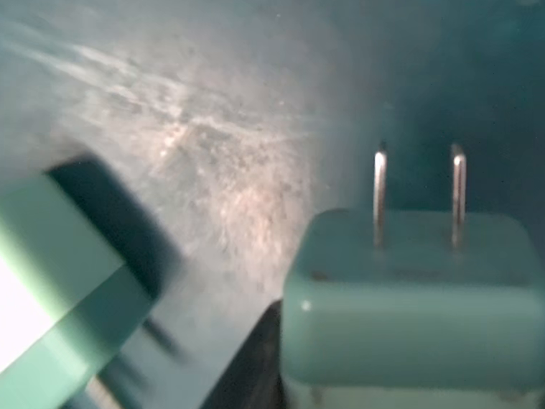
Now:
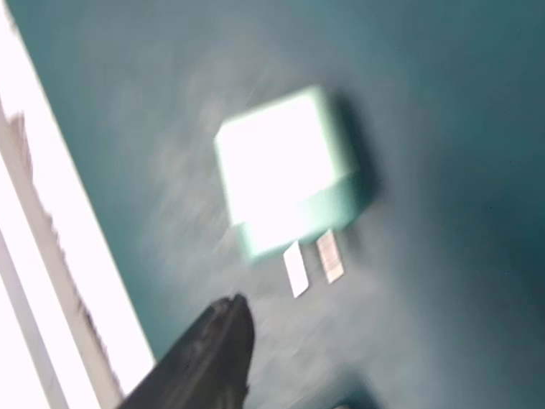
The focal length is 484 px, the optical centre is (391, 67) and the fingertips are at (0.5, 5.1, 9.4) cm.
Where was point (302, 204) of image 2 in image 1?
[16, 377]
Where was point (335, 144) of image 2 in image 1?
[48, 256]
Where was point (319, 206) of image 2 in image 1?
[55, 358]
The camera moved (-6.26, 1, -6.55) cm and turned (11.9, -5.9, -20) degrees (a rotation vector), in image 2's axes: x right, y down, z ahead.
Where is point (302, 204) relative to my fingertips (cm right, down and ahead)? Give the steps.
In image 1: (16, 377)
Lens distortion: small
Without the rotation = (16, 377) rotated by (-11.9, 5.9, 20) degrees = (-54, 346)
Shift in x = -54 - 302 = -356 px
Pixels from centre = -54 - 391 = -445 px
Depth = (focal length * move right - pixels from centre * move ahead) / shift = (484 * (-6.26) - (-445) * (-6.55)) / (-356) = (-3029.84 - 2914.75) / (-356) = -5944.59 / (-356) = 16.7 cm
Right of the camera: about -3.1 cm
Down from the camera: about 4.4 cm
From the fingertips = (right, down, depth) - fingertips = (-3.1, 4.4, 16.7) - (0.5, 5.1, 9.4) = (-3.6, -0.7, 7.3) cm
If I closed now, would that point be between the fingertips? no
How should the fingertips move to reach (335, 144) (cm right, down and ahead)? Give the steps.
In image 1: (48, 256)
Lens distortion: small
Without the rotation = (48, 256) rotated by (-11.9, 5.9, 20) degrees = (35, 235)
Shift in x = 35 - 335 = -300 px
Pixels from centre = 35 - 391 = -356 px
Depth = (focal length * move right - pixels from centre * move ahead) / shift = (484 * (-6.26) - (-356) * (-6.55)) / (-300) = (-3029.84 - 2331.8) / (-300) = -5361.64 / (-300) = 17.9 cm
Right of the camera: about -2.1 cm
Down from the camera: about 2.6 cm
From the fingertips = (right, down, depth) - fingertips = (-2.1, 2.6, 17.9) - (0.5, 5.1, 9.4) = (-2.6, -2.5, 8.5) cm
If I closed now, would that point be between the fingertips? no
